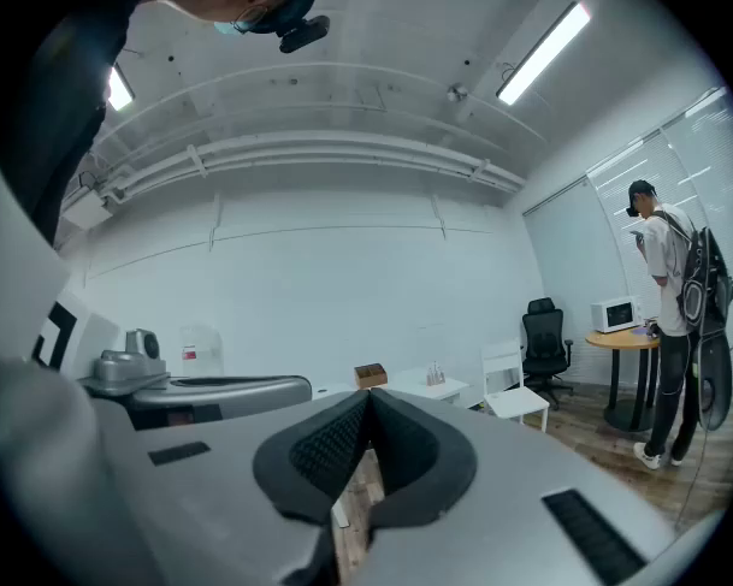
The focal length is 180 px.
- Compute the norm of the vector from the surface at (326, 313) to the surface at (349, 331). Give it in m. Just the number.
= 0.25
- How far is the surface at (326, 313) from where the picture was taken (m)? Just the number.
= 1.54
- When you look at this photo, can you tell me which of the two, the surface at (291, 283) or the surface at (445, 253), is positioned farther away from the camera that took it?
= surface at (445, 253)
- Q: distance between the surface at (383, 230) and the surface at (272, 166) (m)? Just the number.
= 1.49
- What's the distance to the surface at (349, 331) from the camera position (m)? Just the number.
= 1.54
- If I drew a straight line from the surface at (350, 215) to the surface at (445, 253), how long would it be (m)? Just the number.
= 1.10
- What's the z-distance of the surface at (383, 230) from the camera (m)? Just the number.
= 1.80
